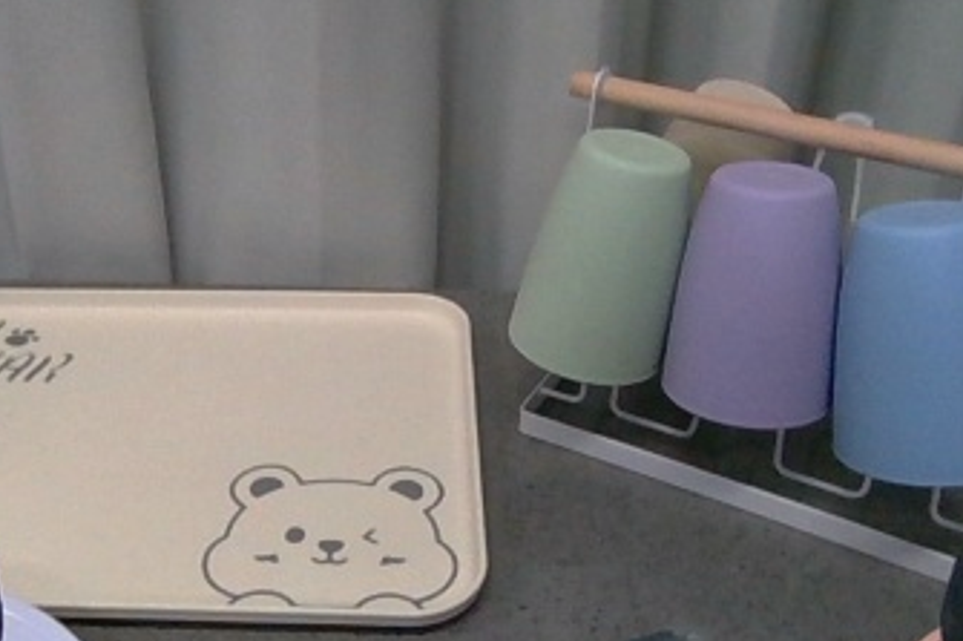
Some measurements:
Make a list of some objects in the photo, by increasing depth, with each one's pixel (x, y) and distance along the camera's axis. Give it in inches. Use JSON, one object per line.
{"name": "purple cup", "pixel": [754, 309], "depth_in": 19.7}
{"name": "green cup", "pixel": [593, 300], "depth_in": 21.4}

